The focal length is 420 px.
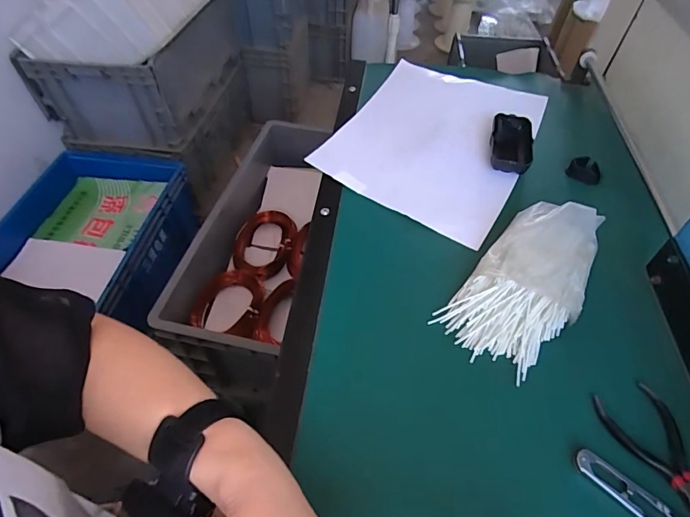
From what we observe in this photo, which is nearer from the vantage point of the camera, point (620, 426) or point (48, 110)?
point (620, 426)

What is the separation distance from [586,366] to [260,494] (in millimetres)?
309

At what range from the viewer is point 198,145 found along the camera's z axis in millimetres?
1590

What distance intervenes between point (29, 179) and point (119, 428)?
1.458 meters

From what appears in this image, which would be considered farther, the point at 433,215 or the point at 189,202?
the point at 189,202

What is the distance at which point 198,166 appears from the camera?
1.671 m

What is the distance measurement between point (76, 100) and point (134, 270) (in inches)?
23.21

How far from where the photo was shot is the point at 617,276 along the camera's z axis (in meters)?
0.455

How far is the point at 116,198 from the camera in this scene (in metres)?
1.405

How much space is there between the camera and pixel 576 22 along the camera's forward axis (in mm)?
2153

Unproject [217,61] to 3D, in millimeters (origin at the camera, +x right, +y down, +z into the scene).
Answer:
(-460, -711, 1520)

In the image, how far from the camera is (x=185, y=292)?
856 millimetres

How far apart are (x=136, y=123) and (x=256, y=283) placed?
2.665ft

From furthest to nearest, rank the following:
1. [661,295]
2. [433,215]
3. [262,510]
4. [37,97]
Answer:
1. [37,97]
2. [433,215]
3. [661,295]
4. [262,510]

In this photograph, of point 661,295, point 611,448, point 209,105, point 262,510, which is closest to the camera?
point 262,510

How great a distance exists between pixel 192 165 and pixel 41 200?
51.6 centimetres

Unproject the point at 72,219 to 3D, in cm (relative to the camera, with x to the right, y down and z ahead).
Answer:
(-85.6, -12.3, 133.2)

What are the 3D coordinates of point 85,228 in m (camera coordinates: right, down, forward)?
(-0.801, -0.091, 1.307)

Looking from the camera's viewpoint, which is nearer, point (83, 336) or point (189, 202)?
point (83, 336)

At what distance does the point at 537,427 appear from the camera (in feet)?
1.165

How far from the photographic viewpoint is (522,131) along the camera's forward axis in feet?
1.998

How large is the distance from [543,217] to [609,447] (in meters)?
0.234

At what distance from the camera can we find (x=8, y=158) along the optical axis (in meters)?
1.389
